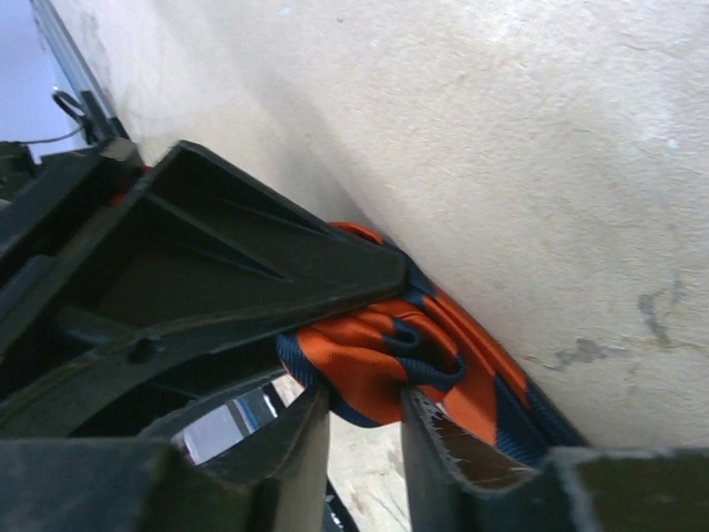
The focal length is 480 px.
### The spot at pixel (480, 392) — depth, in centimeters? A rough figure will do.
14cm

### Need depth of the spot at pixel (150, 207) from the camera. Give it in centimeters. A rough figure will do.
14cm

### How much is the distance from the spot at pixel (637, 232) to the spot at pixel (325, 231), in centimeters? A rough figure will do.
9cm

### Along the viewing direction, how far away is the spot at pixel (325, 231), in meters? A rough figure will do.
0.15m

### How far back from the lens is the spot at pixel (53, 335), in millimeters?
115mm

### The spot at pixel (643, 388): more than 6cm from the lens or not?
yes

